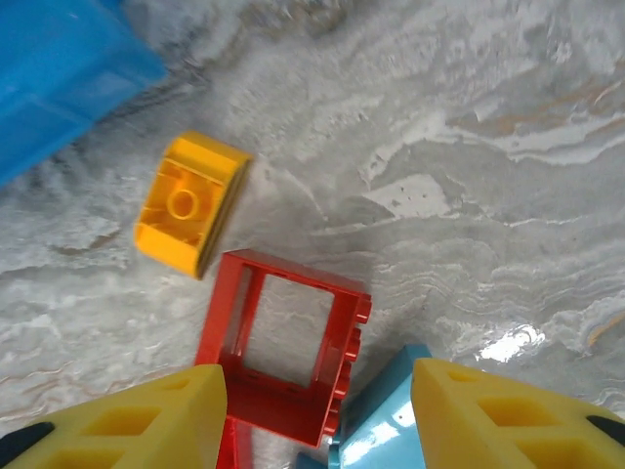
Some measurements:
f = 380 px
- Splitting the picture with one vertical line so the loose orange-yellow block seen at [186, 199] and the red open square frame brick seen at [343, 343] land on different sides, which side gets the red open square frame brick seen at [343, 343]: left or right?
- right
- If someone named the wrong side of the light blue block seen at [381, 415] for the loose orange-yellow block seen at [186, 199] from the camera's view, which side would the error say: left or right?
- right
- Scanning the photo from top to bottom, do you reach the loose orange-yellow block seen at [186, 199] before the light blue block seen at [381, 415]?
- yes
